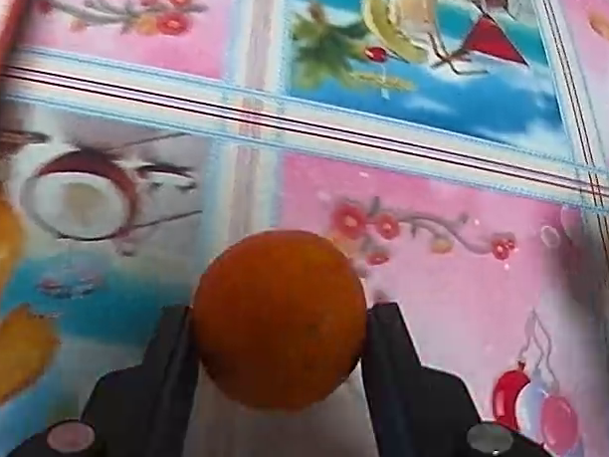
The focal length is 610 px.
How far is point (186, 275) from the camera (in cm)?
16.5
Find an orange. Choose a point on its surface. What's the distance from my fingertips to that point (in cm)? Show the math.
Where the fingertips would meet: pixel (275, 322), depth ≈ 13.1 cm
Orange: pixel (277, 311), depth ≈ 10.2 cm
Forward = object depth - fingertip depth = 10.2 - 13.1 = -2.9 cm
Right of the fingertips ≈ 0.0 cm
Down from the fingertips ≈ -1.0 cm
Distance = sqrt(forward^2 + right^2 + down^2) = sqrt((-2.9)^2 + 0.0^2 + (-1.0)^2) = 3.1 cm
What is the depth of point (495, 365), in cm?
17.3
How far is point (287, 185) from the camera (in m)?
0.188
